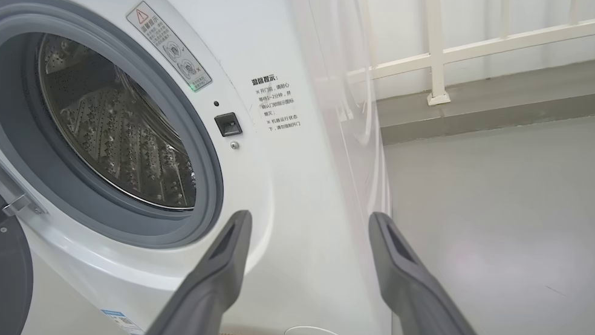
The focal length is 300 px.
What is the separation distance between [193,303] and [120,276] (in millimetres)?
500

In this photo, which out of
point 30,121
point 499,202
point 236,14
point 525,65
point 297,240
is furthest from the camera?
point 525,65

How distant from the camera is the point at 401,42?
0.932m

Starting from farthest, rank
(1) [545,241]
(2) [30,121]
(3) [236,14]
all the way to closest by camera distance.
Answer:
(1) [545,241], (2) [30,121], (3) [236,14]

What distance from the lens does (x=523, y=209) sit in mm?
623

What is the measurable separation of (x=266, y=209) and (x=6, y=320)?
430 mm

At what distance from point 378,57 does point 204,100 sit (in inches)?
33.14

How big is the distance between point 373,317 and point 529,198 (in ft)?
1.682

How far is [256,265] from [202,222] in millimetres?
85

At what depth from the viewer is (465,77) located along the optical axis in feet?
3.325

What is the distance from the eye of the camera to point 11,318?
40.9 centimetres

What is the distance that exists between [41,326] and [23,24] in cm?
85.0

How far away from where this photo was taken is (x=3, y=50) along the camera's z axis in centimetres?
29.3

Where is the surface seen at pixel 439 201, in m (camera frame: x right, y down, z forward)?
(0.345, 0.083, 0.721)

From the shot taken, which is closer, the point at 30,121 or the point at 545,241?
the point at 30,121

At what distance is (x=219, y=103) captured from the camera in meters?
0.263

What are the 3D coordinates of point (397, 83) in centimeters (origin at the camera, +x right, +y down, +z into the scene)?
(35.0, -29.5, 104.2)

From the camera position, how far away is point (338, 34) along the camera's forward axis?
30.6 cm

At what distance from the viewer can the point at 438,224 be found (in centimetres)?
66.4

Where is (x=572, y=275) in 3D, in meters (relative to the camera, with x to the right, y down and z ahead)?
(0.464, 0.183, 0.480)

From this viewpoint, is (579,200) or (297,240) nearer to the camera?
(297,240)

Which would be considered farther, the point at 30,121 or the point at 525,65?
the point at 525,65

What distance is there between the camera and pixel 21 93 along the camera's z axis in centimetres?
35.0
